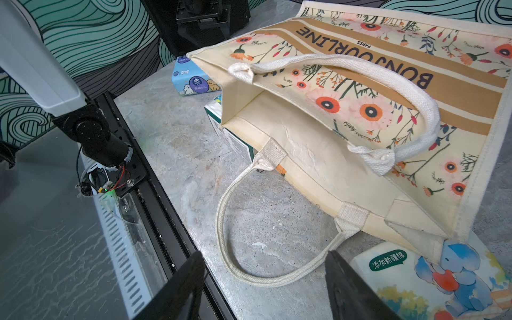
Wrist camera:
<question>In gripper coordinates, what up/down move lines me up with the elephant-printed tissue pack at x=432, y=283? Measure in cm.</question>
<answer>It's 11.9 cm down.</answer>
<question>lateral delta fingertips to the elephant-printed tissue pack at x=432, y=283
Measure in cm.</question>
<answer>Approximately 19.0 cm to the right.</answer>
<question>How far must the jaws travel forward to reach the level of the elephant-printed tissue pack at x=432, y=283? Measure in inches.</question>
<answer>2.4 in more.</answer>
